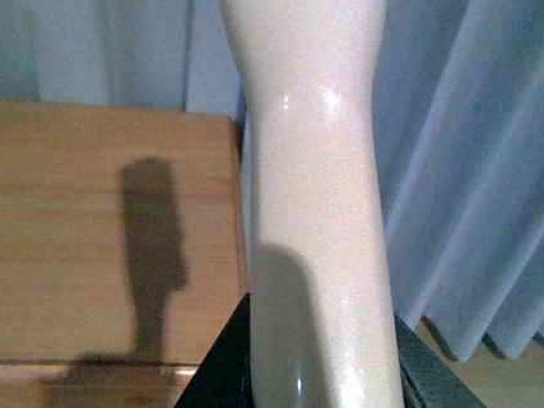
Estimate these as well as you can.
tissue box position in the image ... No tissue box in view
